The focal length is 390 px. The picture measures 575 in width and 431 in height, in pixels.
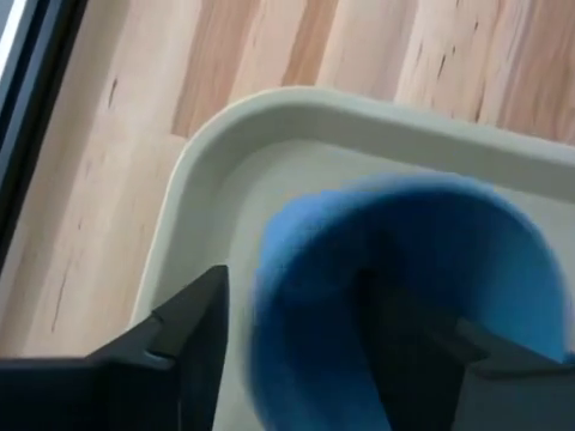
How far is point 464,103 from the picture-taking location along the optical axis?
0.207 metres

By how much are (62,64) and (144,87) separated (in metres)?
0.051

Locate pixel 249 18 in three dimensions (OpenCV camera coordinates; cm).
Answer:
(-2.1, -11.0, 21.6)

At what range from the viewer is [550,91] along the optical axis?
8.17 inches

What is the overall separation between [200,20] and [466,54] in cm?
14.5

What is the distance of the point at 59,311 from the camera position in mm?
200

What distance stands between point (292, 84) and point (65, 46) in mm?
132

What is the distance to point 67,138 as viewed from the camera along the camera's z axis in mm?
209

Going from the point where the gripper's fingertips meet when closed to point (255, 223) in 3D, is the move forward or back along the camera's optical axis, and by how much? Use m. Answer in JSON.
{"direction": "forward", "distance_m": 0.092}

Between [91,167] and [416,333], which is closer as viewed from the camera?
[416,333]

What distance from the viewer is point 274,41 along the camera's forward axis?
8.45 inches

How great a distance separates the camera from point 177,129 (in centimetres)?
21.0

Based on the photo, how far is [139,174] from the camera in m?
0.208

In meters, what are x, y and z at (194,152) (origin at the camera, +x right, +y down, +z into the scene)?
(-0.046, -0.031, 0.187)

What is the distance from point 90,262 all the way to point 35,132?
80 mm

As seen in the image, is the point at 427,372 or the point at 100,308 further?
the point at 100,308

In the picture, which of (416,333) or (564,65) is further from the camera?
(564,65)

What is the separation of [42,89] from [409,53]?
202 millimetres

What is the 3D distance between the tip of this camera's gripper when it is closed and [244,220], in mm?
99

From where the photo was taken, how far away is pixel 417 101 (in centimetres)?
20.8

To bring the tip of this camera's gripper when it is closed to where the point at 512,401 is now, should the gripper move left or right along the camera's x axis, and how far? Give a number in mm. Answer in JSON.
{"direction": "right", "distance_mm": 25}

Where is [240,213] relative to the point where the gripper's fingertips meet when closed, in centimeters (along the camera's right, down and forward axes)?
(-2.9, -2.1, 9.4)

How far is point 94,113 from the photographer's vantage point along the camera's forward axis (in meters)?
0.210

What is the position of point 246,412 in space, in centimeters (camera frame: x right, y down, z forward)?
(-2.0, 9.6, 18.6)

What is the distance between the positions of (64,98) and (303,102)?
13.7 centimetres
